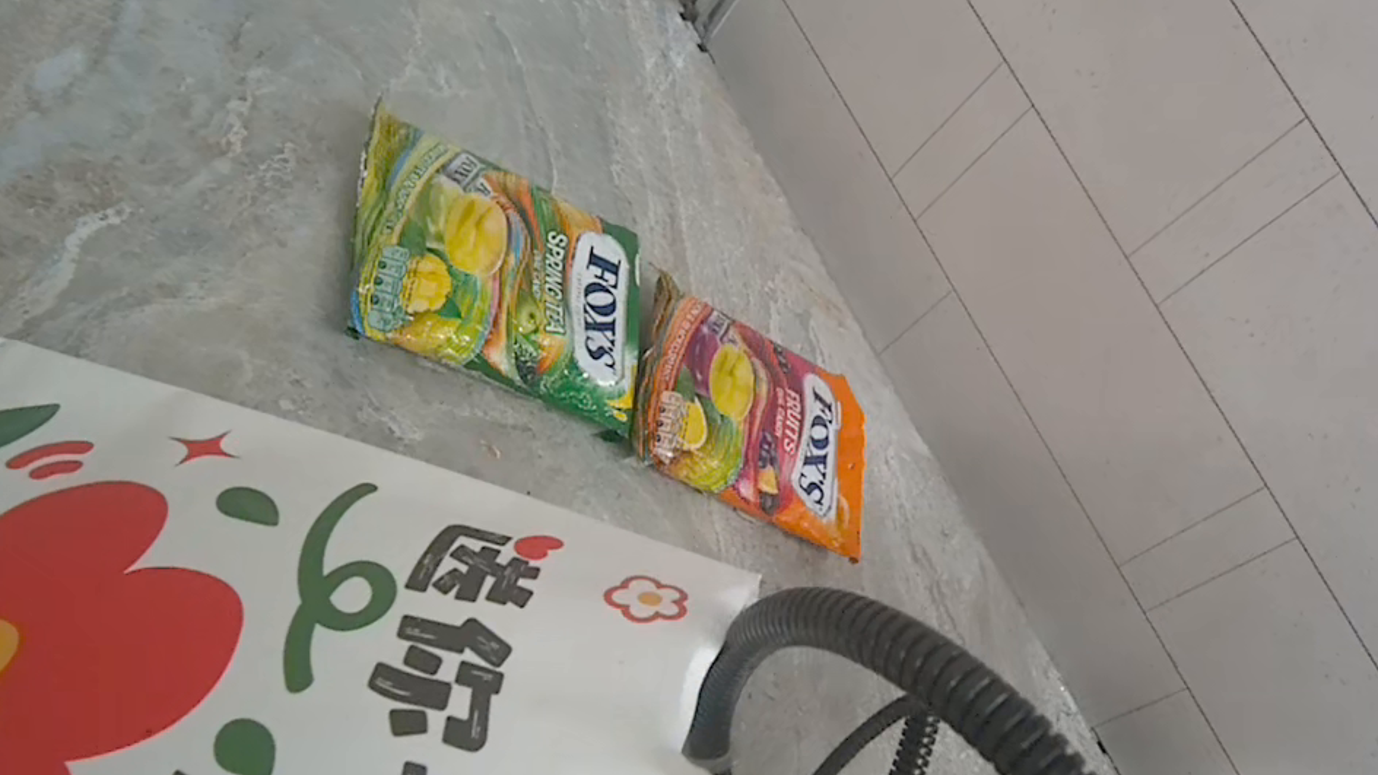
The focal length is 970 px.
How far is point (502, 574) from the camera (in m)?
0.19
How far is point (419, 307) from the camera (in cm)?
48.8
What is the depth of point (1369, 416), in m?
0.62
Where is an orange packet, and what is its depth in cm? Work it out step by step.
Position in the image: (745, 419)
Opposite edges: (643, 360), (861, 489)
Apparent span = √((861 - 643)² + (489 - 360)²) = 253 px
Actual span ≈ 16.6 cm
Depth = focal length × actual span / apparent span = 970 × 16.6 / 253 = 63.6 cm
